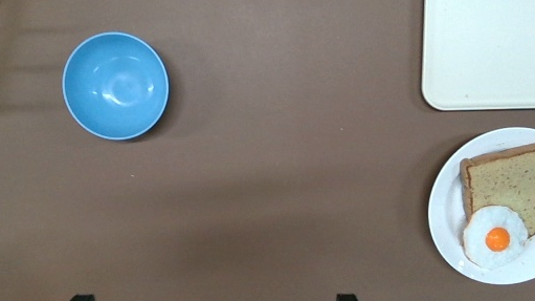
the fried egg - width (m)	0.081
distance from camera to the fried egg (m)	0.549
